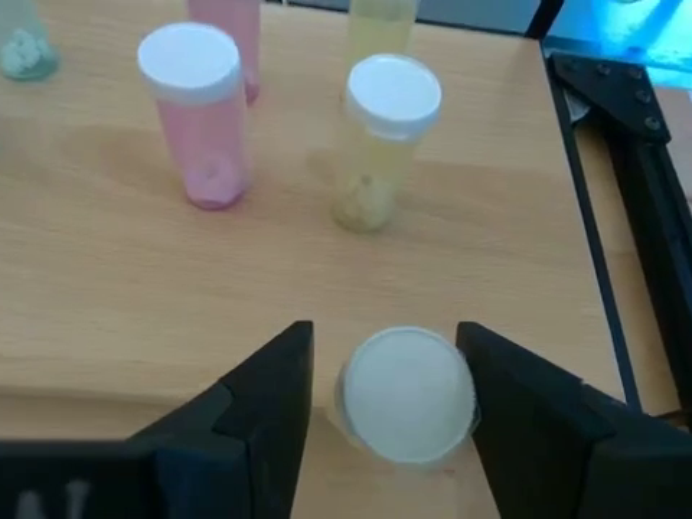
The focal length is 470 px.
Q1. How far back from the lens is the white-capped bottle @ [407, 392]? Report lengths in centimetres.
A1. Roughly 9.3 centimetres

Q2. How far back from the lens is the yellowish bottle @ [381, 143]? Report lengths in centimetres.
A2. Roughly 13.0 centimetres

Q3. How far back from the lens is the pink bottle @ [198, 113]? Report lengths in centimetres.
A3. Roughly 12.9 centimetres

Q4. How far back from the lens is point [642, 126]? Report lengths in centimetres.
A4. Roughly 25.4 centimetres

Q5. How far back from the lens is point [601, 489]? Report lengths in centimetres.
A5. Roughly 6.0 centimetres

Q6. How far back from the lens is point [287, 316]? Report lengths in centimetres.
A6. Roughly 16.0 centimetres

